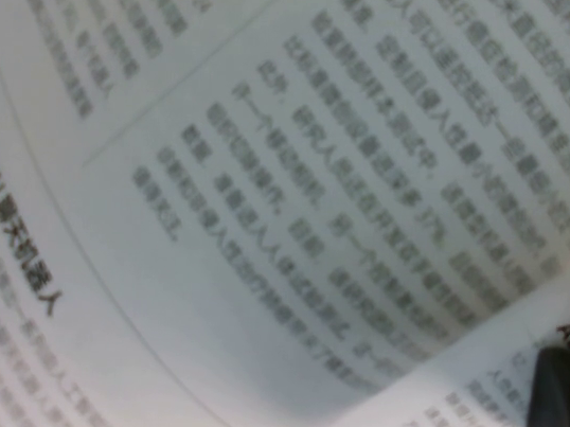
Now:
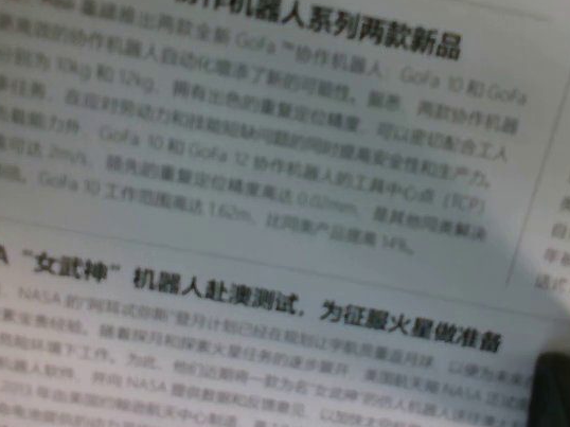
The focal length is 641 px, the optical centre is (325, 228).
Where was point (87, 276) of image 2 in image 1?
out of view
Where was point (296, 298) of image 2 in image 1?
out of view
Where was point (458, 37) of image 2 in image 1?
out of view
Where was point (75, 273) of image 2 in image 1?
out of view
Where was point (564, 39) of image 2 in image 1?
out of view
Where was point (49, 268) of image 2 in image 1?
out of view
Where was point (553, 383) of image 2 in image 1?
on the gripper
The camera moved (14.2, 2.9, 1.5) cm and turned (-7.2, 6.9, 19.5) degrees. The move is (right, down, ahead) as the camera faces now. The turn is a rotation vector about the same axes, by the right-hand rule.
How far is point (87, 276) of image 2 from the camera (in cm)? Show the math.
In image 1: out of view, so can't triangulate
Depth by eye ~ 11.4 cm
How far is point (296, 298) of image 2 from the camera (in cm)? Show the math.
In image 1: out of view, so can't triangulate
Depth by eye ~ 11.6 cm
